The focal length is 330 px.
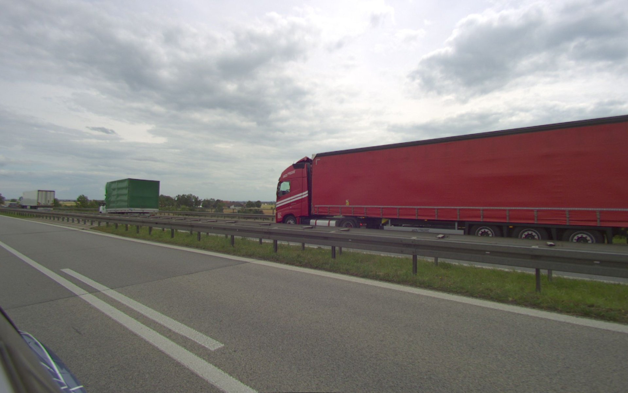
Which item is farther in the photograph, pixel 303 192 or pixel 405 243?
pixel 303 192

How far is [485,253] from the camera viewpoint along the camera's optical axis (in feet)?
17.0

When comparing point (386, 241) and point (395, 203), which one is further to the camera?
point (395, 203)

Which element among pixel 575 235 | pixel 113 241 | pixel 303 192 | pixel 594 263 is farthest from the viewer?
pixel 303 192

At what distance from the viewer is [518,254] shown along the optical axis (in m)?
4.89

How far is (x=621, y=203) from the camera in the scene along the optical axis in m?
9.07

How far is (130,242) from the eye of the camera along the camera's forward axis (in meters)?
11.4

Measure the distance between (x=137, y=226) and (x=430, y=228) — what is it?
43.0ft

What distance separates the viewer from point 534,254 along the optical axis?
480 cm

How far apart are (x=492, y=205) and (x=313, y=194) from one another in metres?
8.06

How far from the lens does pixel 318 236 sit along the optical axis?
295 inches

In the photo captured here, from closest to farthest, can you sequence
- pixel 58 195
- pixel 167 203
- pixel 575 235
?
pixel 575 235
pixel 167 203
pixel 58 195

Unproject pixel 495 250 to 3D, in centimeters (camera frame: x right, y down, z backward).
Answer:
(291, 83, -511)

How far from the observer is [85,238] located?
12.9 metres

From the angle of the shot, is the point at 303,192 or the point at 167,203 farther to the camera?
the point at 167,203

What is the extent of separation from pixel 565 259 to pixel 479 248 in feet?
3.60

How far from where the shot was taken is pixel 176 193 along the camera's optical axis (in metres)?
23.8

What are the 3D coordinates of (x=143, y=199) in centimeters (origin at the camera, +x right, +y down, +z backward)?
(-1121, 28, -2208)

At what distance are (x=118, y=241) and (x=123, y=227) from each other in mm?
5994

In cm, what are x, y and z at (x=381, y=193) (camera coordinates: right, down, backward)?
(308, -7, -1395)

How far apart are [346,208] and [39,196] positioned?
67.7 m

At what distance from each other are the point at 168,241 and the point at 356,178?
816cm

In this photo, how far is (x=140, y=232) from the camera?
613 inches
